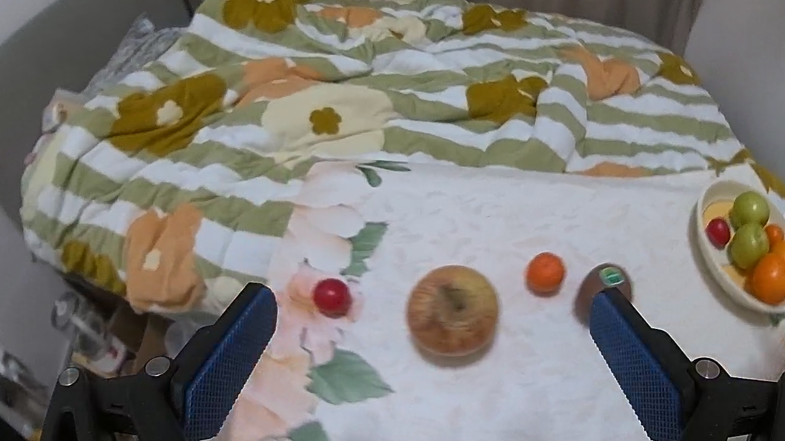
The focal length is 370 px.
The true width of the apple is 6.8 cm.
Measured from the camera, the flowered tablecloth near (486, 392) is 26.3 cm away.
Relative to the camera, the apple sits at a depth of 25.6 cm.
